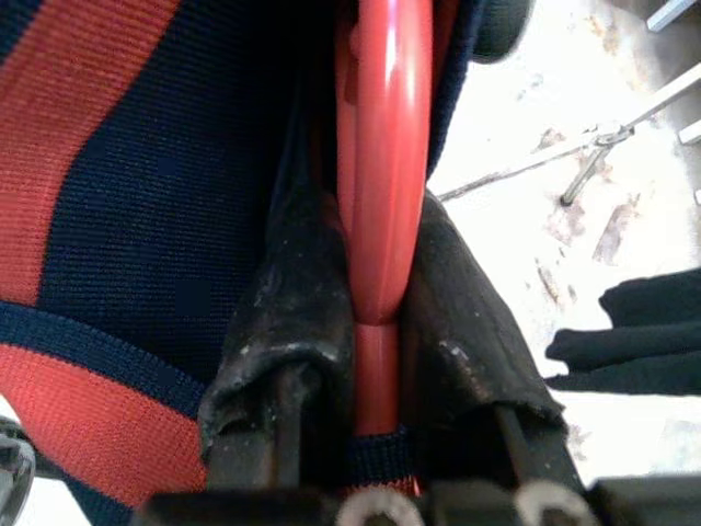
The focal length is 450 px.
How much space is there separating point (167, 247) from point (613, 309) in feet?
2.933

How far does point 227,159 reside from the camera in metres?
0.091

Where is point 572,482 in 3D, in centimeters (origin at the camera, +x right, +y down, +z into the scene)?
(3.2, 3.3, 6.3)

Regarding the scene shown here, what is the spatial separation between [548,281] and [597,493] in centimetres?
97.3

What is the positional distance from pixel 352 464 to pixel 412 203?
0.035m

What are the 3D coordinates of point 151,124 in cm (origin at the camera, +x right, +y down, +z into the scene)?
(-3.7, -2.5, 8.2)

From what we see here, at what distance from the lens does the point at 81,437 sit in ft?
0.266

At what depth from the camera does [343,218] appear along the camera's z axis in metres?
0.066

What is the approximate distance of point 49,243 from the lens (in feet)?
0.269

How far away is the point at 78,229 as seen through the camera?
3.27 inches

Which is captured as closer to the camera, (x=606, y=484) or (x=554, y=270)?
(x=606, y=484)

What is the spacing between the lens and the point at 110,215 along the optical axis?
0.277 ft

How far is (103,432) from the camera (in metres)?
0.081

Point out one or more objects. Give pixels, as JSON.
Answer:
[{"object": "red hanger", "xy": [378, 186]}]

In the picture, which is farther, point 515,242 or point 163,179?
point 515,242

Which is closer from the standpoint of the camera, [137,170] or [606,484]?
[606,484]

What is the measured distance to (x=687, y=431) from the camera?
3.094 feet

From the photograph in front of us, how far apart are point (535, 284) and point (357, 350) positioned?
0.965 m
